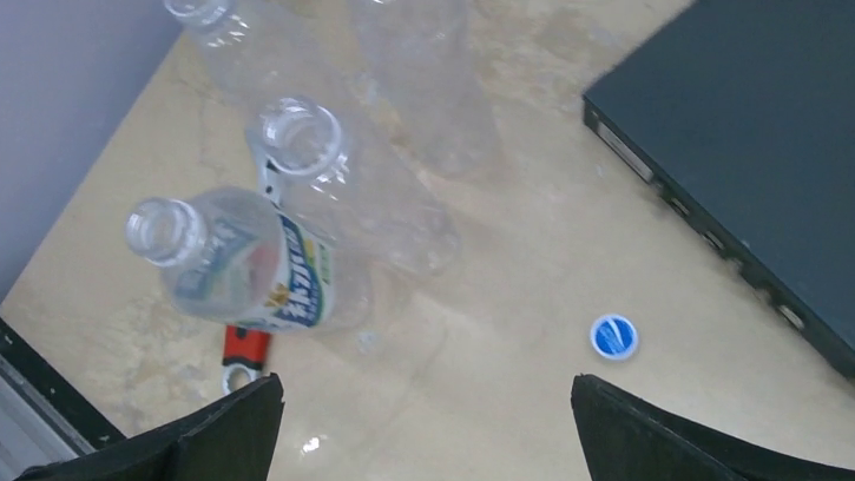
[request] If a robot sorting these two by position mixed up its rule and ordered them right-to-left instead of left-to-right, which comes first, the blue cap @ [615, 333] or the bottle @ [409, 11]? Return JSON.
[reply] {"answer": "the blue cap"}
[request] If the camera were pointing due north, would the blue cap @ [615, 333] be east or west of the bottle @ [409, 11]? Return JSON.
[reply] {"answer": "east"}
